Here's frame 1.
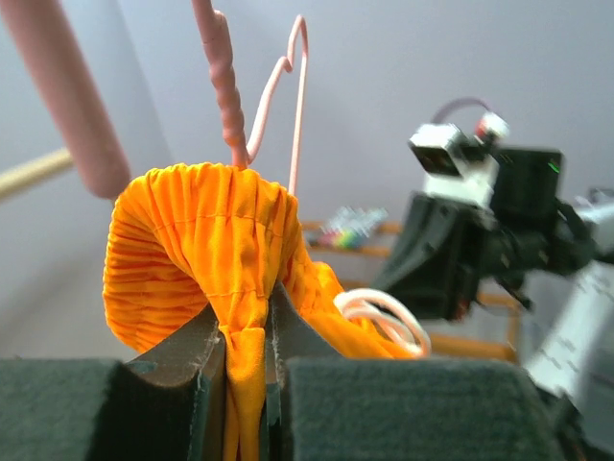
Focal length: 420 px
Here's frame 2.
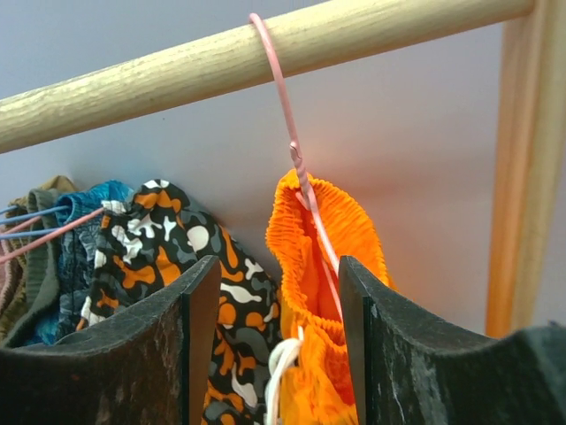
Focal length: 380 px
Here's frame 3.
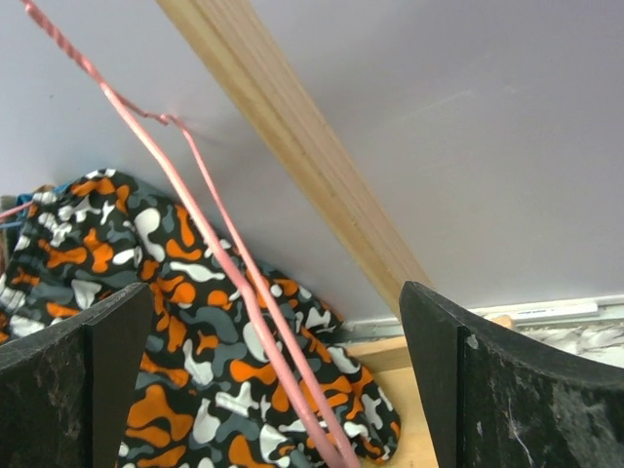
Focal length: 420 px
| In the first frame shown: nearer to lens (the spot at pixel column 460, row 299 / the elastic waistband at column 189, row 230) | elastic waistband at column 189, row 230 |
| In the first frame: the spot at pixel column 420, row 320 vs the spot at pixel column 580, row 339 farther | spot at pixel column 580, row 339 |
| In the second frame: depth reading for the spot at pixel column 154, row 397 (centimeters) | 8 |
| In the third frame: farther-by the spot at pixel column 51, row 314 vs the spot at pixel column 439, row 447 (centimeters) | 27 |
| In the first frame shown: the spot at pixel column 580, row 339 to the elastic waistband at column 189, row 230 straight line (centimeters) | 62 |
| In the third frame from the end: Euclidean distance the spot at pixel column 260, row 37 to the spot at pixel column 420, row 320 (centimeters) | 67 |
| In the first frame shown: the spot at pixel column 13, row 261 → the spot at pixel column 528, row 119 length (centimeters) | 89 |
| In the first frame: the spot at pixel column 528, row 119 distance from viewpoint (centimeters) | 70 |
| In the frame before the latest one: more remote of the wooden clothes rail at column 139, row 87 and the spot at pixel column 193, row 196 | spot at pixel column 193, row 196 |
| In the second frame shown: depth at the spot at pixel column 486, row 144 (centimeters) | 37 |
